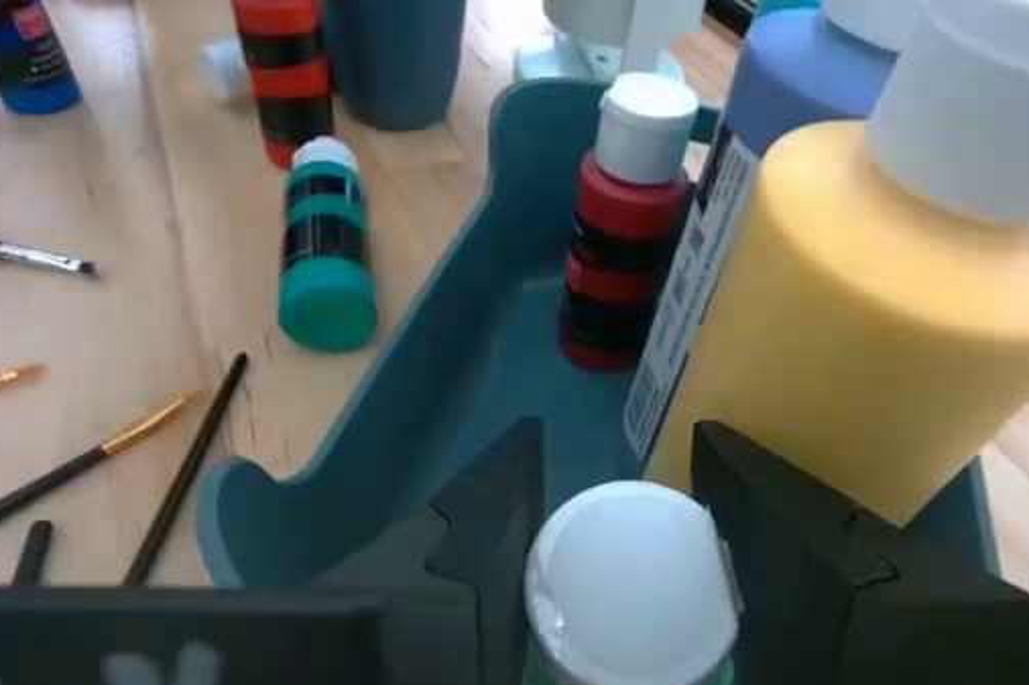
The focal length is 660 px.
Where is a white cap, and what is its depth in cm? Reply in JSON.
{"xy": [621, 580], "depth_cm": 8.2}
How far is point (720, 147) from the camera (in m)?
0.135
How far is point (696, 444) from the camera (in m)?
0.104
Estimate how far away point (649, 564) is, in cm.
8.3
